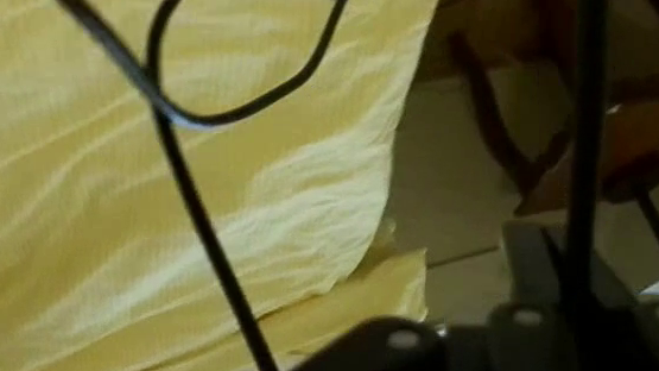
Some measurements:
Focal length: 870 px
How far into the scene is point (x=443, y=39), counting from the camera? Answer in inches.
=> 80.6
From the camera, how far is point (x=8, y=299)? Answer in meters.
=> 0.897
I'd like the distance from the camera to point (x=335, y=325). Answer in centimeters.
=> 119.6
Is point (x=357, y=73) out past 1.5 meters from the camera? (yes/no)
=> No.
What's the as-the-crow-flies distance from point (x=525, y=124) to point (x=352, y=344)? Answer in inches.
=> 80.3
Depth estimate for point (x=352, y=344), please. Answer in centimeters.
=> 11.9
